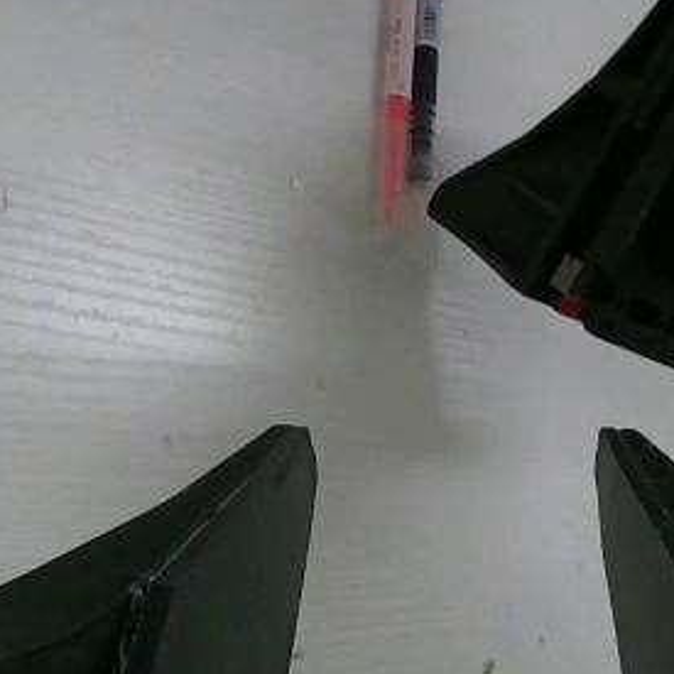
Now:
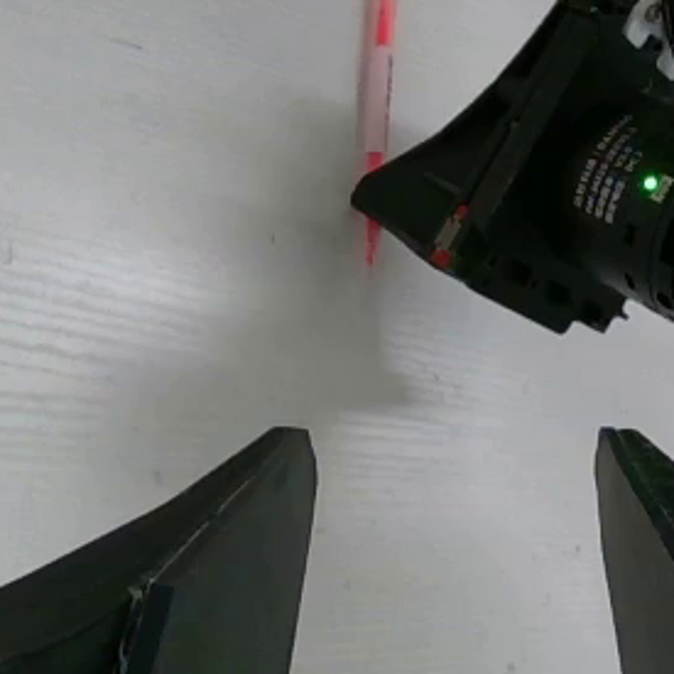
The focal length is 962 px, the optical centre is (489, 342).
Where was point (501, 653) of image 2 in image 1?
[530, 626]
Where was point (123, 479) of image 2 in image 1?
[131, 446]
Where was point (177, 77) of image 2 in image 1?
[186, 5]
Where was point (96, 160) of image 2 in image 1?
[99, 97]
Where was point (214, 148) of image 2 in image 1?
[227, 84]
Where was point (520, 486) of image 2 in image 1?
[552, 450]
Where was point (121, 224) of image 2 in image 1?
[126, 168]
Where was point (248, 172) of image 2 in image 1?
[264, 111]
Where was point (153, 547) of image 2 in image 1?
on the gripper
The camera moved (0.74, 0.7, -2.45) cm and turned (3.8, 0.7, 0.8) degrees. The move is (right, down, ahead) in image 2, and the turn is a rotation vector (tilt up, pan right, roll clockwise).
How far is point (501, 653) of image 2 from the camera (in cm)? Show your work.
Match in image 1: (530, 626)
Lens distortion: small
Without the rotation = (530, 626) rotated by (-3.8, -0.7, -0.8) degrees = (524, 696)
Disparity in y = 696 − 653 = 43 px
Pixels from centre = 696 − 342 = 354 px
Depth = (focal length × move down − pixels from centre × move ahead) ÷ disparity = (962 × 0.7 − 354 × (-2.45)) ÷ 43 = (673.4 − (-867.3)) ÷ 43 = 1540.7 ÷ 43 = 35.8 cm
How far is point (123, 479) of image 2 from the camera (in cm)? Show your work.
Match in image 1: (131, 446)
Lens distortion: small
Without the rotation = (131, 446) rotated by (-3.8, -0.7, -0.8) degrees = (116, 517)
Disparity in y = 517 − 479 = 38 px
Pixels from centre = 517 − 342 = 175 px
Depth = (focal length × move down − pixels from centre × move ahead) ÷ disparity = (962 × 0.7 − 175 × (-2.45)) ÷ 38 = (673.4 − (-428.75)) ÷ 38 = 1102.15 ÷ 38 = 29.0 cm
